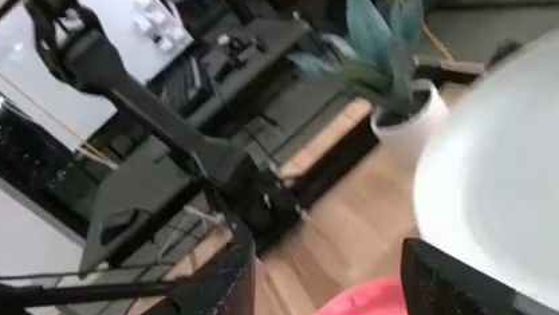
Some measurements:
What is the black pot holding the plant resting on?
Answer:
The pot is white, not black; it rests on the wooden surface.
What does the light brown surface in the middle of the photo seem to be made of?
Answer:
Wood
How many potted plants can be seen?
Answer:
There is one potted plant.
I'd like to know which is nearer the camera: the potted plant near (x=389, y=56) or the point at (x=323, y=134). Tell me briefly.
Answer:
the potted plant near (x=389, y=56)
Taking 94 cm as the threshold, is the point at (x=389, y=83) beyond it from the camera? True or false?
Answer:
False.
